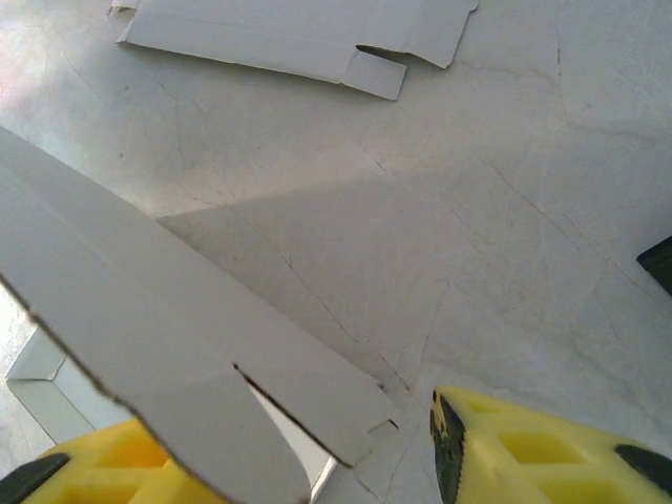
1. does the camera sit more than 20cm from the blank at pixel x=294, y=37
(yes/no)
Yes.
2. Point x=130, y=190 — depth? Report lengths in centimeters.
About 30.4cm.
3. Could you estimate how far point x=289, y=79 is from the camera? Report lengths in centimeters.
Around 28.3cm.
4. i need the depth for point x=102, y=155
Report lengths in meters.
The camera is 0.322m from point x=102, y=155.
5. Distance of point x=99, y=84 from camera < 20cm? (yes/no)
No.
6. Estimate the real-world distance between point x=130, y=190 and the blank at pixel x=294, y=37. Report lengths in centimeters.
roughly 16.1cm
